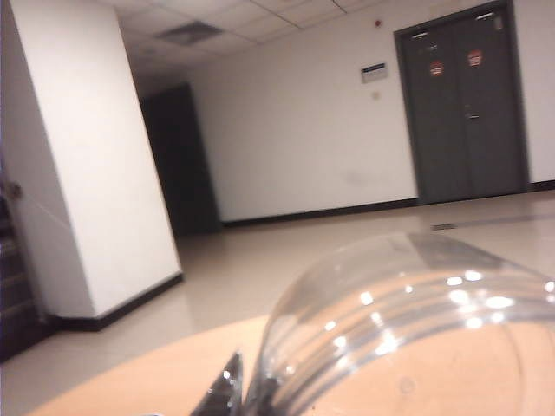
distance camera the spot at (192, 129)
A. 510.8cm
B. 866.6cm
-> A.
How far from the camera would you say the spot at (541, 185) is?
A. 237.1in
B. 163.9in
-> B.
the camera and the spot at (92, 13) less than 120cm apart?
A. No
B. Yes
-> A.
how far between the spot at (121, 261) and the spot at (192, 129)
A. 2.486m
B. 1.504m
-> A.
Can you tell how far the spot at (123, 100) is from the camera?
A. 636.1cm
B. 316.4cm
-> B.
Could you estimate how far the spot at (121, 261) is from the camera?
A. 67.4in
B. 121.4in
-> B.
